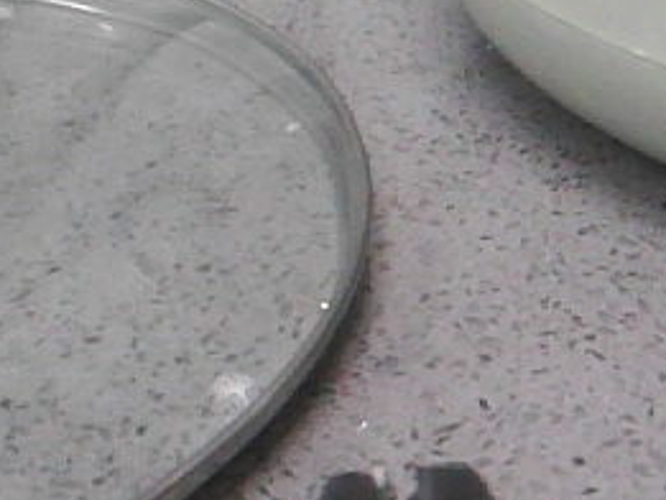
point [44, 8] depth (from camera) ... 34.0 centimetres
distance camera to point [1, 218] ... 25.4 centimetres
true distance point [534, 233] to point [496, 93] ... 6.2 centimetres
